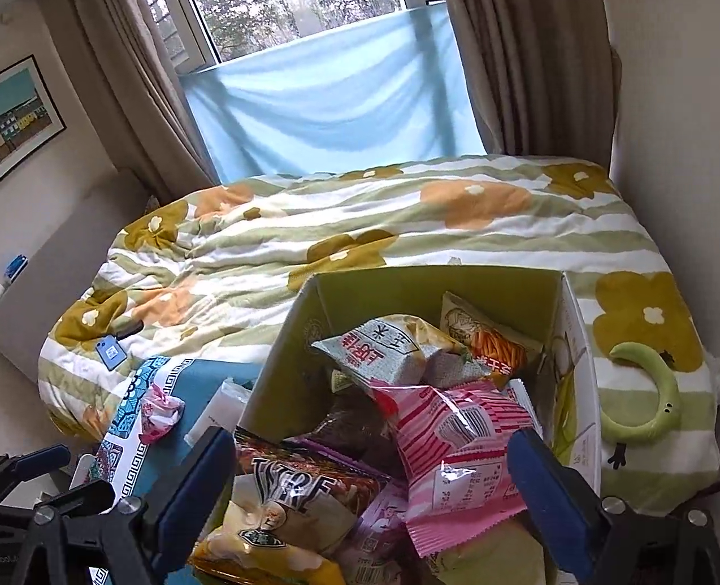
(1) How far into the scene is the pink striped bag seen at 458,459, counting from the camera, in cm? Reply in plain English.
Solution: The range from the camera to the pink striped bag seen at 458,459 is 15.7 centimeters.
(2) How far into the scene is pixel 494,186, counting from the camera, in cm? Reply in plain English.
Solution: The range from the camera to pixel 494,186 is 85.6 centimeters.
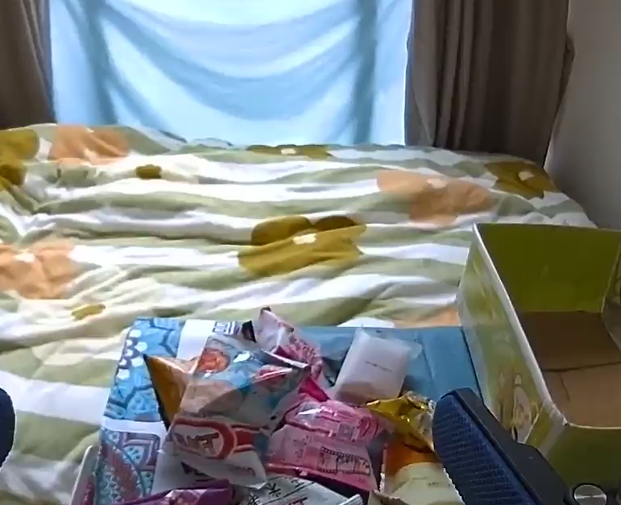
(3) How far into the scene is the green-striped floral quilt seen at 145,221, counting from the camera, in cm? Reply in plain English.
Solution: The range from the camera to the green-striped floral quilt seen at 145,221 is 114.0 centimeters.
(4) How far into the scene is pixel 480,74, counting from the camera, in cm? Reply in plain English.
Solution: The range from the camera to pixel 480,74 is 159.4 centimeters.
